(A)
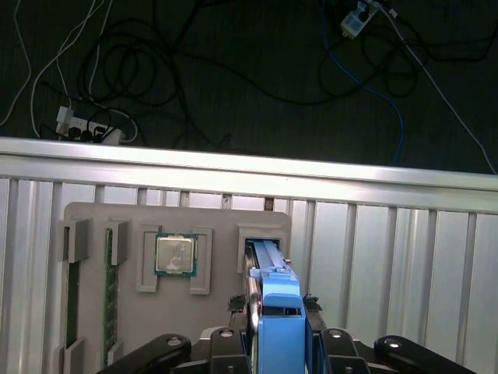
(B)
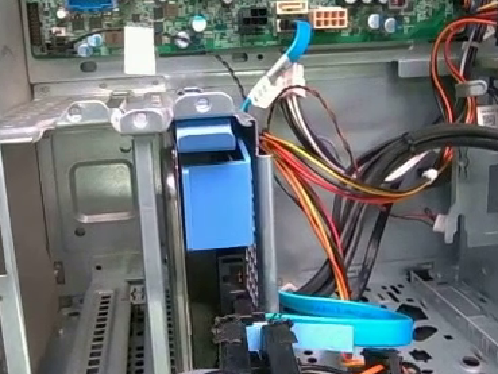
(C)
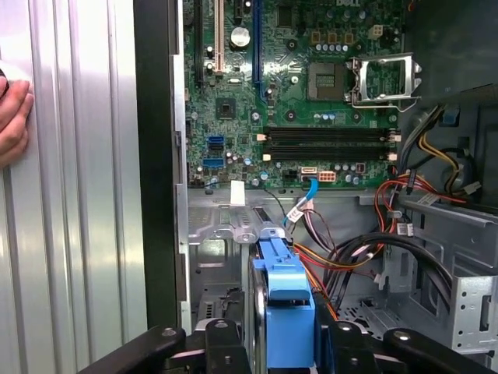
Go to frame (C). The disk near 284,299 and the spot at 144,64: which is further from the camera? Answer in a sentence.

The spot at 144,64 is the farther one.

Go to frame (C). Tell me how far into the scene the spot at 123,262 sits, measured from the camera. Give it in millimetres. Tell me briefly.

Looks like 369 millimetres.

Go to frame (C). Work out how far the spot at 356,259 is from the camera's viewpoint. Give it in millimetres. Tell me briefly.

About 330 millimetres.

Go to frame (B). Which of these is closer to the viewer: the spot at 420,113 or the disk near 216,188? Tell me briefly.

Should be the disk near 216,188.

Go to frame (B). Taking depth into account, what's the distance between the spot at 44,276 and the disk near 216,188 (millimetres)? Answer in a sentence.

The distance is about 161 millimetres.

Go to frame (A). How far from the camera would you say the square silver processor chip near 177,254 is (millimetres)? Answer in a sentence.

It's roughly 269 millimetres from the lens.

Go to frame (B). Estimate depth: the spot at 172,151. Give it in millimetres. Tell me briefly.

Around 165 millimetres.

